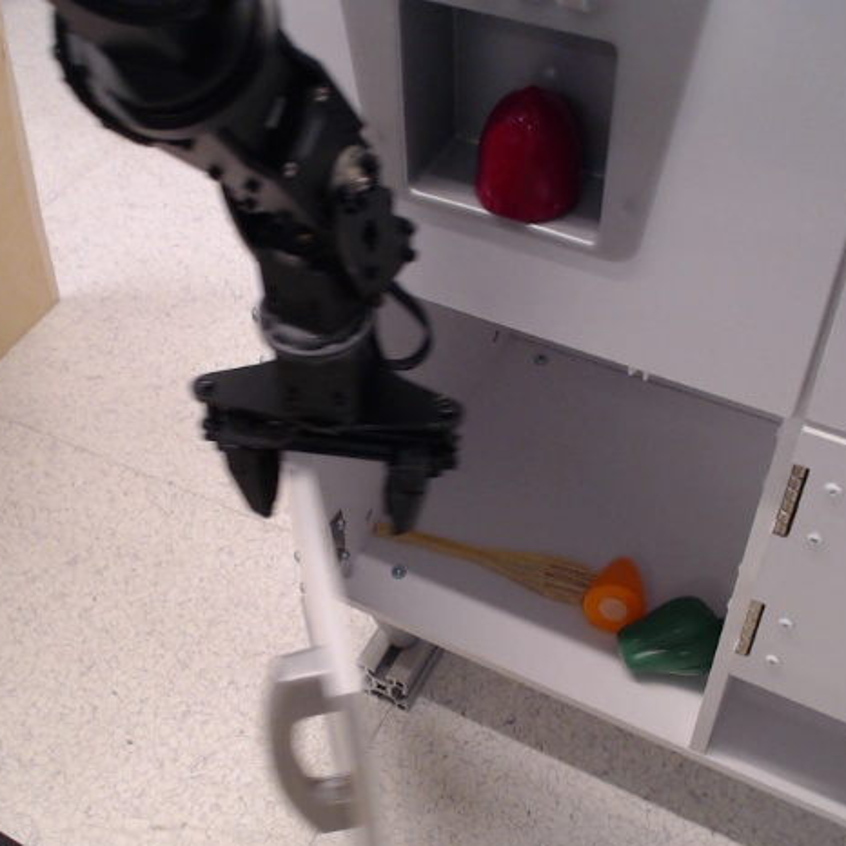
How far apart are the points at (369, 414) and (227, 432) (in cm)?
5.7
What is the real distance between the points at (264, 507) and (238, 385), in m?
0.06
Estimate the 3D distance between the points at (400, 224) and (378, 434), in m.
0.10
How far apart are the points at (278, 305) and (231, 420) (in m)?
0.07
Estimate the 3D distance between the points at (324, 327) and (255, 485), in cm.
10.0
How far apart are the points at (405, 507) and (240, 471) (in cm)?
6.7
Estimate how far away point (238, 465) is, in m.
0.43
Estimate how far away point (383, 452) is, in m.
0.43
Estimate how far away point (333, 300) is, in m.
0.36
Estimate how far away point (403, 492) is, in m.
0.43
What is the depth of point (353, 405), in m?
0.40
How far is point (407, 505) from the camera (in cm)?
43.8
